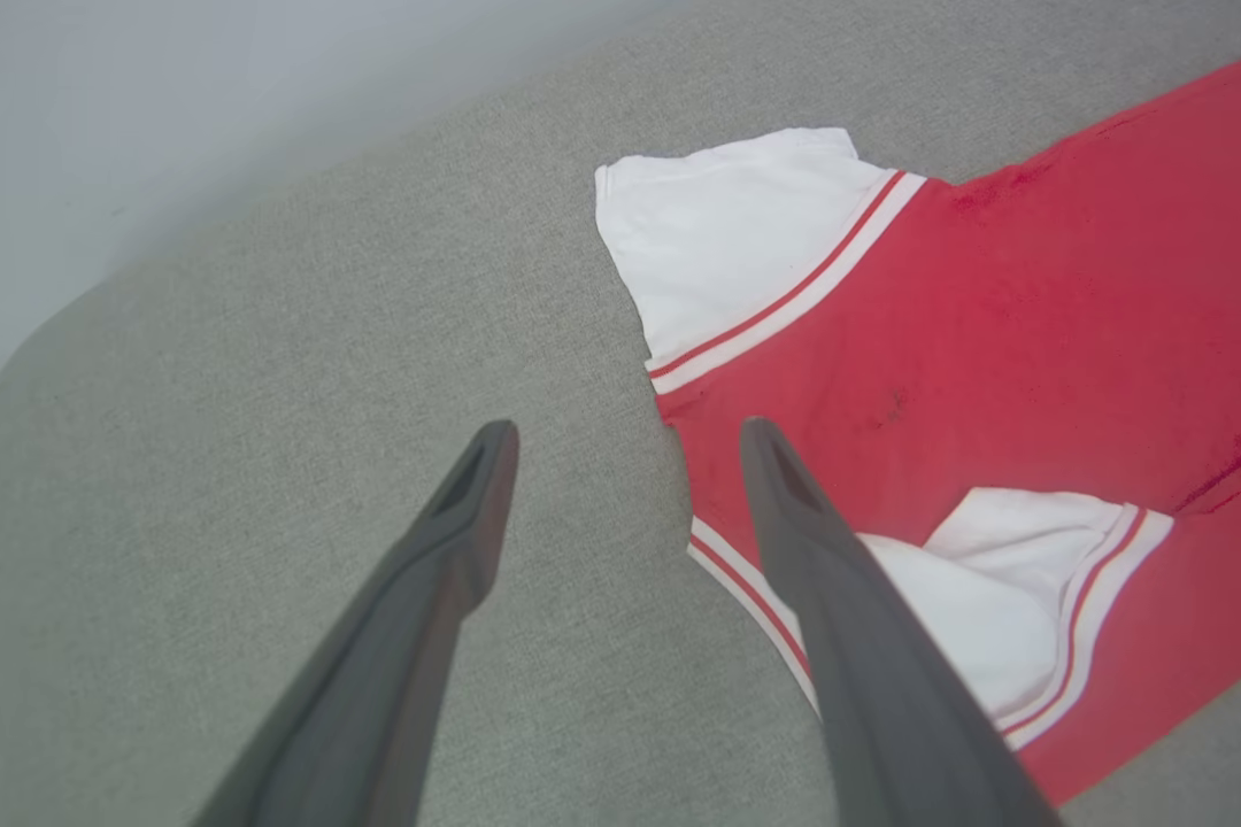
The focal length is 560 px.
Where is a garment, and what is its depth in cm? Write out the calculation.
Location: (1091, 323)
Opposite edges: (998, 171), (1115, 767)
Span in the image = √((1115 − 998)² + (767 − 171)²) = 607 px
True span ≈ 27.0 cm
Distance = focal length × true span ÷ span in the image = 560 × 27.0 ÷ 607 = 24.9 cm
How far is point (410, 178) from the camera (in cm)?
33.4
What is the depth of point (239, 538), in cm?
26.0
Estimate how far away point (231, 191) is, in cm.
50.7
